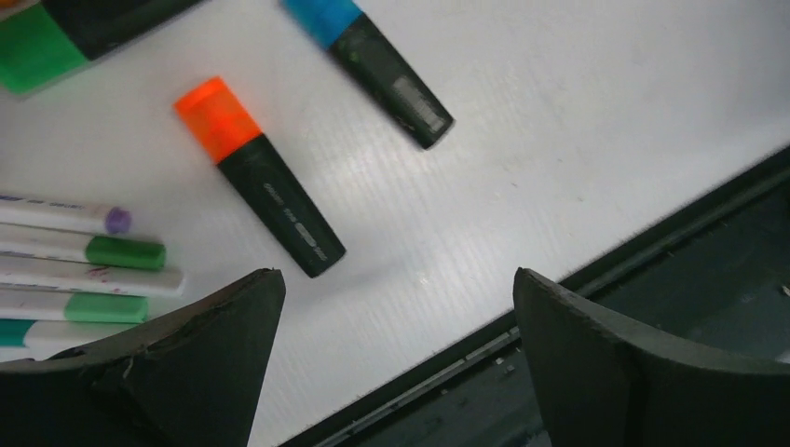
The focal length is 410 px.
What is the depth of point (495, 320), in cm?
25.0
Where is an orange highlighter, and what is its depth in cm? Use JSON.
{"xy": [256, 177], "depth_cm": 19.2}
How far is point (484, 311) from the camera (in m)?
0.247
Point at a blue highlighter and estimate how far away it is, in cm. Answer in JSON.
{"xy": [373, 65], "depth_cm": 20.3}
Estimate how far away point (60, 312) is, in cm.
17.9
